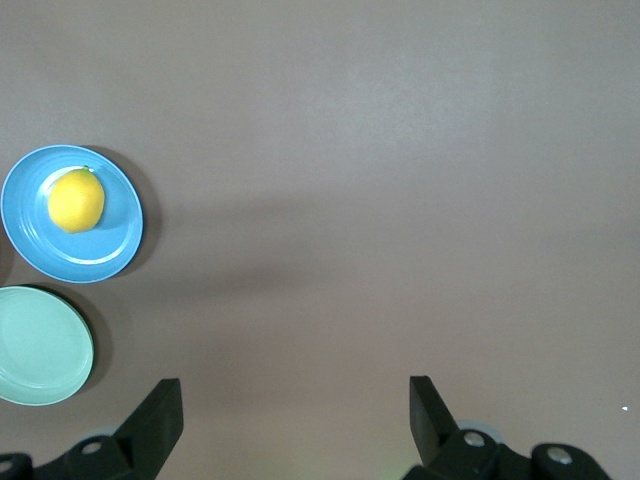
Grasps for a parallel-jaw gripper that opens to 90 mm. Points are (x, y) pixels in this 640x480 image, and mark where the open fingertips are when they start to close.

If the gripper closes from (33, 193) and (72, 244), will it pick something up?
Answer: No

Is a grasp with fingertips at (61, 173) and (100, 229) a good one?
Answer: Yes

